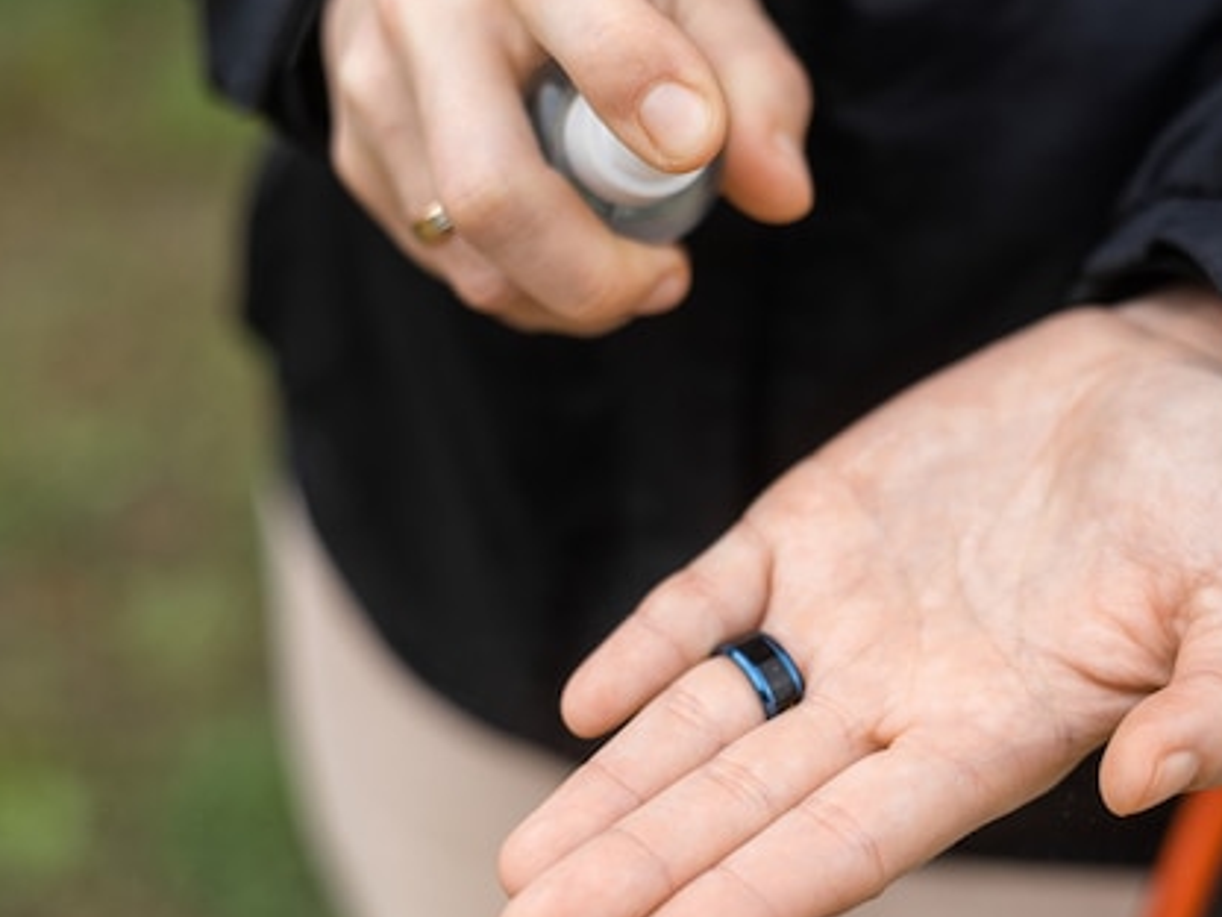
Estimate the distance from the camera to the spray bottle located at (615, 168). [mm] A rough figure will do. Number only.
=> 644
Estimate the distance that separates the spot at pixel (832, 724) and the spray bottle located at (615, 168). [mm] A rough figure will do. Number only.
=> 113
Distance of the spot at pixel (732, 324) from the lens (mm)? A rough figure will do. Number only.
=> 720
The spot at pixel (1076, 477) is how far from the camera (mm)? A rough figure will do. Number only.
=> 647
Could you tell me how far apart the spot at pixel (732, 324) and the spot at pixel (985, 74) really are (mm)? A rough figure will do. Number only.
=> 78
Could you estimate how far the spot at pixel (832, 724) is from the camera (mm)? A rough figure will do. Number only.
=> 619
